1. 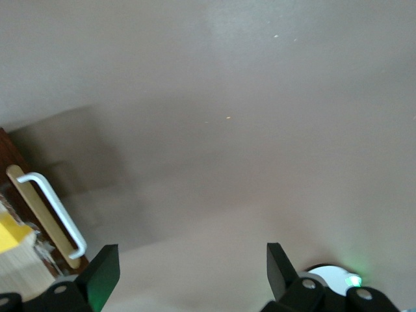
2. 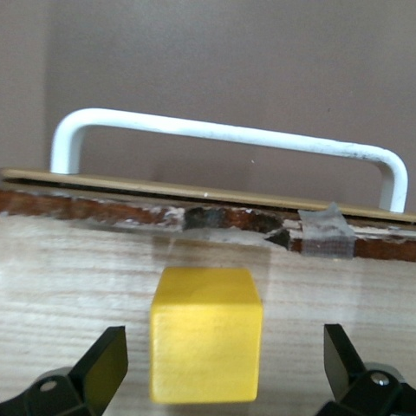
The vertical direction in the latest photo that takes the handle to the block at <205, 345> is down.
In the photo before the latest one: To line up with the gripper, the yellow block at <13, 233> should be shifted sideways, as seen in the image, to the right.
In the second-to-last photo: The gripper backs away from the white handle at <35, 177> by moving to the right.
